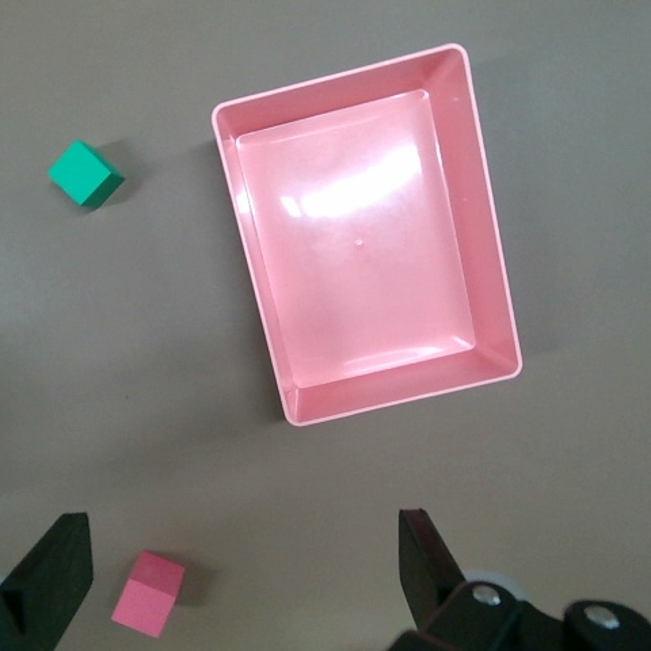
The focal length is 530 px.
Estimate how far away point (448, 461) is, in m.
0.633
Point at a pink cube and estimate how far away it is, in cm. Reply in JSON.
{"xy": [148, 594], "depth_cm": 60.8}
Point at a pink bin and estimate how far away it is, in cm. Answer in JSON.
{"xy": [399, 395], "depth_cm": 54.5}
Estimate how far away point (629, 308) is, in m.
0.598
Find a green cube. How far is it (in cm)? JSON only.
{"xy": [87, 175], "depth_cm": 54.6}
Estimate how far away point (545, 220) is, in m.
0.585
